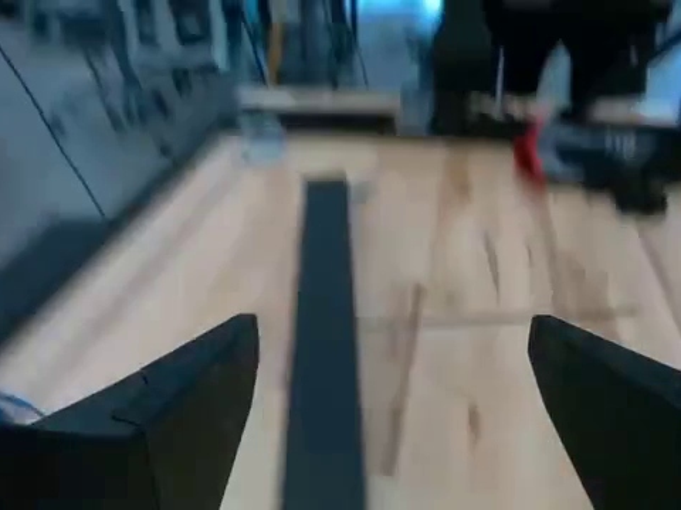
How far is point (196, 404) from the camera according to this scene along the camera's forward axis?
73 mm

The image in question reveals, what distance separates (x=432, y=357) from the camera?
15.69 inches

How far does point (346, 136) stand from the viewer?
0.773 m

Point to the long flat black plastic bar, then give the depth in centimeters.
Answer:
(324,340), 35.4 centimeters

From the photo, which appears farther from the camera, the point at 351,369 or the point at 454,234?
the point at 454,234

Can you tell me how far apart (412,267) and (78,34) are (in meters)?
3.247

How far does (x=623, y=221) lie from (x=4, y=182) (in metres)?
2.879

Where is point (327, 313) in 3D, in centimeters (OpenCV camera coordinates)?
(-1.1, 4.8, 37.8)

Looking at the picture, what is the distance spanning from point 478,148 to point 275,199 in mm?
329

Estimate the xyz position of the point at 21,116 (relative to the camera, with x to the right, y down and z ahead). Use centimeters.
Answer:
(-204.5, -88.9, 301.0)

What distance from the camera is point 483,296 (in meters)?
0.451

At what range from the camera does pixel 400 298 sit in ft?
1.503

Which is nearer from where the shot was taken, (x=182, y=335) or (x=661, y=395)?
(x=661, y=395)

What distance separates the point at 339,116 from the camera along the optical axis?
0.787 metres

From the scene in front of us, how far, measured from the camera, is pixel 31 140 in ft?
9.465

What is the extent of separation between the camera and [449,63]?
0.572 meters

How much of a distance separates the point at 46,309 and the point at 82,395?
130 millimetres

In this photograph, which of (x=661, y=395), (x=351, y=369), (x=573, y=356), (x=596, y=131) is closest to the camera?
(x=661, y=395)
